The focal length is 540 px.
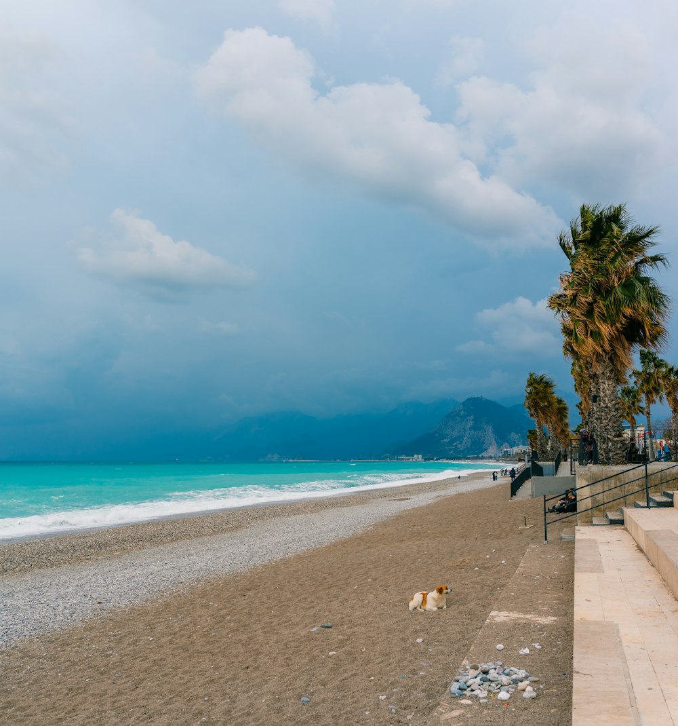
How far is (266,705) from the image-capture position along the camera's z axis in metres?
6.04

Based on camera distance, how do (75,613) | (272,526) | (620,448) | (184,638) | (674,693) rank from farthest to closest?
(272,526) → (620,448) → (75,613) → (184,638) → (674,693)

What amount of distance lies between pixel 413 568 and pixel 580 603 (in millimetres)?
5846

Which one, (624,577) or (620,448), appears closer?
(624,577)

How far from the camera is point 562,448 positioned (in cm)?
5300

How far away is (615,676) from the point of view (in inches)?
192

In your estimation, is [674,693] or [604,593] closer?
[674,693]

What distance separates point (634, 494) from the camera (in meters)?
14.1

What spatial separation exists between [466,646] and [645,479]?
8.99 meters

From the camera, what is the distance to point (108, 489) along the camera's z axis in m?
71.2

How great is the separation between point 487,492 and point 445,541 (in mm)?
28260

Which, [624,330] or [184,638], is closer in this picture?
[184,638]

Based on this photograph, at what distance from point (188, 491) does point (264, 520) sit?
36087 mm

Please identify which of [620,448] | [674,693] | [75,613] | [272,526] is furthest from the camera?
[272,526]

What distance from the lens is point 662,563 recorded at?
26.5ft

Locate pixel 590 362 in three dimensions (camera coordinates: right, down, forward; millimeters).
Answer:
(7950, -11, 17000)

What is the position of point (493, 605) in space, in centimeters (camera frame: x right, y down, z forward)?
(249, 391, 866)

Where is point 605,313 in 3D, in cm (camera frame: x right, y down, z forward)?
(795, -147, 1602)

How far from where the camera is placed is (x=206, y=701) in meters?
6.38

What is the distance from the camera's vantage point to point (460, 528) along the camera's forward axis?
19156 mm

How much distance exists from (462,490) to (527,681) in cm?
4914

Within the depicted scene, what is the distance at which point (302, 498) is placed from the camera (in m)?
49.8

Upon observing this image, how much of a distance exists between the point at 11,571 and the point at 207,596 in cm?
938
